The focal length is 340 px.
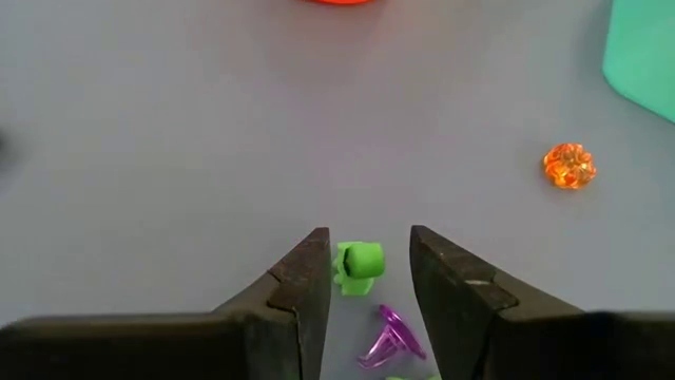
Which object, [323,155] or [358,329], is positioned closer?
[358,329]

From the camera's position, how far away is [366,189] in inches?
5.90

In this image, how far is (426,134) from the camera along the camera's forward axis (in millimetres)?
167

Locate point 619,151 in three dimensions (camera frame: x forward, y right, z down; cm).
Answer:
(18.8, 15.8, -2.1)

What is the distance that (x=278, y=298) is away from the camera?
0.204 feet

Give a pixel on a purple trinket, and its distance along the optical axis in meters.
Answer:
(389,337), 0.127 meters

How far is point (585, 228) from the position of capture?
0.17m

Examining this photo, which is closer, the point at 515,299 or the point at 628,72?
the point at 515,299

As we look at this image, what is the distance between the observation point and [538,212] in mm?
163

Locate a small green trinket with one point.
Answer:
[359, 267]

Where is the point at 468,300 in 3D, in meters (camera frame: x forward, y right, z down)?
(0.069, 0.027, 0.023)

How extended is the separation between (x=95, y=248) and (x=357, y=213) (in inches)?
3.88

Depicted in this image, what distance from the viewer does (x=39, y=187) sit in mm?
125

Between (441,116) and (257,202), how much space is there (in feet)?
0.33

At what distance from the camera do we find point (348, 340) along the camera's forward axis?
0.13m

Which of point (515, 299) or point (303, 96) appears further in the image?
point (303, 96)

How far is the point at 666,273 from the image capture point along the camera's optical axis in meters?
0.16

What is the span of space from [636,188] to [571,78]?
0.07m

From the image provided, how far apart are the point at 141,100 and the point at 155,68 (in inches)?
0.71
